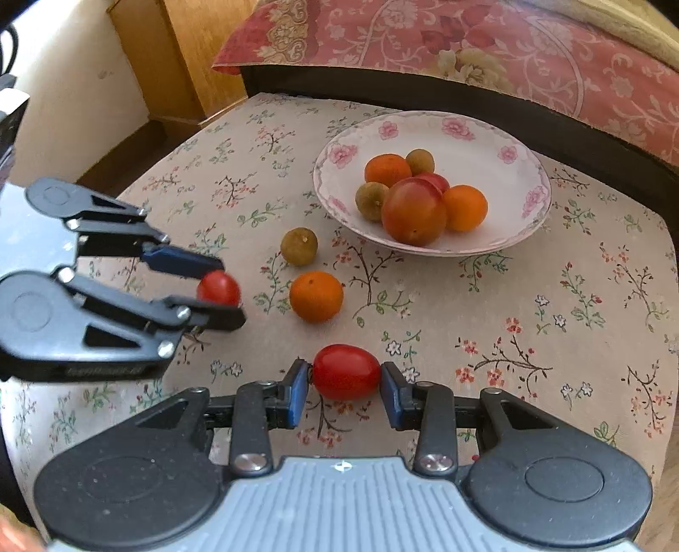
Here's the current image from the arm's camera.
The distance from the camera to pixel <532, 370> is 155 mm.
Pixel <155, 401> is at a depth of 178 mm.
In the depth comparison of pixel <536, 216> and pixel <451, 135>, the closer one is pixel <536, 216>.
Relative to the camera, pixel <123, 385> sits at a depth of 186 mm.
